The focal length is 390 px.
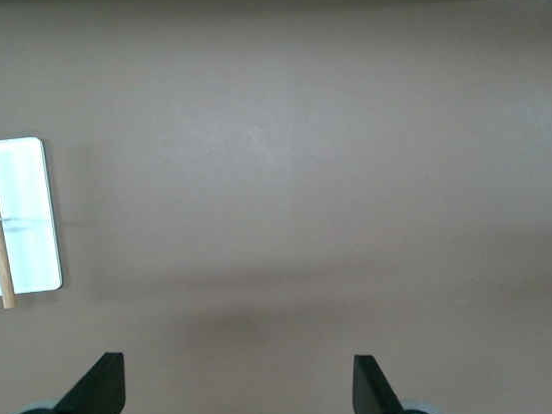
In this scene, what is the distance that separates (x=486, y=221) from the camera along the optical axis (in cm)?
64.1

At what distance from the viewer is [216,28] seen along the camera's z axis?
596 millimetres

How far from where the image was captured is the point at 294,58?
23.86 inches

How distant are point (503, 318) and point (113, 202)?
0.67 m

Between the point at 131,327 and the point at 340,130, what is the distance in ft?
1.50

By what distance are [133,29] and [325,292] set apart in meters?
0.51

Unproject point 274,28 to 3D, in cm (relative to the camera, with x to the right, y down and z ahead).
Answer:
(-0.2, -27.4, 60.2)

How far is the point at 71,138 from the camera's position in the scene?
0.59m

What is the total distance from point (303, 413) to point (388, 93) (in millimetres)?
540

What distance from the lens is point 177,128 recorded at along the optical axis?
60.1 centimetres

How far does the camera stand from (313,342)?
24.98 inches

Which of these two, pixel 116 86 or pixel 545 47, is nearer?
pixel 116 86

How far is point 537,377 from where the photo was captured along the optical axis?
66.3cm

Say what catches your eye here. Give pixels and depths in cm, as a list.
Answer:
- rack [17,217]: 58.6 cm

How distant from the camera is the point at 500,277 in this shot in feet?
2.13

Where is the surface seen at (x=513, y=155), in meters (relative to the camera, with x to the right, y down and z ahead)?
(0.385, -0.083, 0.638)

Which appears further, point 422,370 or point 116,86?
point 422,370
